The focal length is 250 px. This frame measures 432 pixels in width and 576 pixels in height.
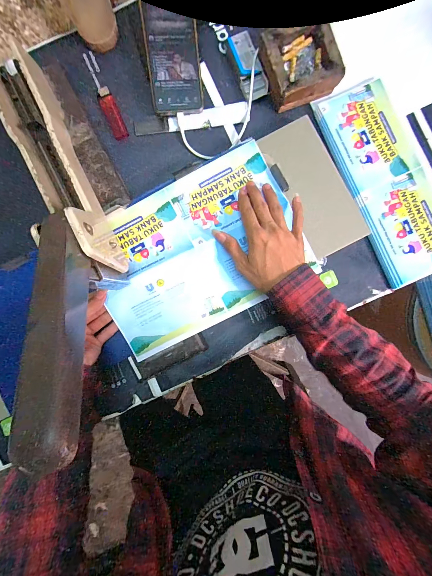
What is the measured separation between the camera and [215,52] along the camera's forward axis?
1.355ft

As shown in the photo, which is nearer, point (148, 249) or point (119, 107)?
point (148, 249)

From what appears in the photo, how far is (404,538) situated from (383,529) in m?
0.017

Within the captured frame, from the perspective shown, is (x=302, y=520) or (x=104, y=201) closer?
(x=302, y=520)

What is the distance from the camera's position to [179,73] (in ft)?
1.256

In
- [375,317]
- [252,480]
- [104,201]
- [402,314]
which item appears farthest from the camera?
[375,317]

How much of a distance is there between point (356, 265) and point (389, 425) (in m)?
0.221

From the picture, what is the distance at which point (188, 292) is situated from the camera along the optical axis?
14.65 inches

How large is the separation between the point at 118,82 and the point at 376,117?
0.421m

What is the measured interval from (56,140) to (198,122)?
20.9 centimetres

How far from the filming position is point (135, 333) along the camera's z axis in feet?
1.236

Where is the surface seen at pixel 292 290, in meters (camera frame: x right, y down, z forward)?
(0.095, 0.003, 0.312)

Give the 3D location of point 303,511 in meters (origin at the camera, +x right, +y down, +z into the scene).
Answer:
(0.093, 0.239, 0.270)

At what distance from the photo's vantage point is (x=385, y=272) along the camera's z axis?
0.388m

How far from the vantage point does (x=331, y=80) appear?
0.370 m

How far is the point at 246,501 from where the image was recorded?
308 millimetres

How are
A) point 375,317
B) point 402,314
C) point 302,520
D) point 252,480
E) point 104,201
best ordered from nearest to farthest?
point 302,520 → point 252,480 → point 104,201 → point 402,314 → point 375,317

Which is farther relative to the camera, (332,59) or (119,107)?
(119,107)

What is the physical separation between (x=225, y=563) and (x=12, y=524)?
0.714 feet

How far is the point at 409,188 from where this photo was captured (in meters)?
0.388

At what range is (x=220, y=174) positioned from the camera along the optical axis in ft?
1.241

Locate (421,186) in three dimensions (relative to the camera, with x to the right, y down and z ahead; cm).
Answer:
(31.4, -15.5, 38.6)

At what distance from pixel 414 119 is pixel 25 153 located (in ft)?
1.858
